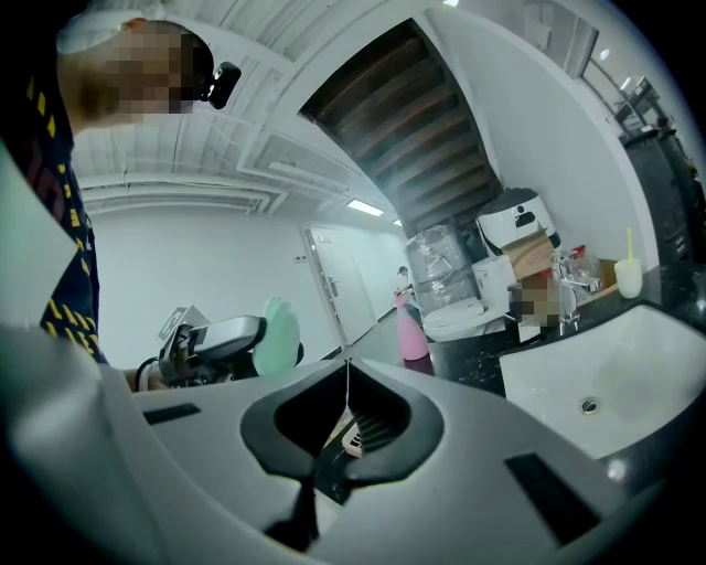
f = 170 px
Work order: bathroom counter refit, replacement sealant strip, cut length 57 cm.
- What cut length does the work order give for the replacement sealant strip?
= The work order gives a cut length of 57 cm.
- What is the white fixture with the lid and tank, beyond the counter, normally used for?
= Using the bathroom
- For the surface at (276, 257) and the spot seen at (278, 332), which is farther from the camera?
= surface at (276, 257)
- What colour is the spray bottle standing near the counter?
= Pink
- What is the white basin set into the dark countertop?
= It is a sink.
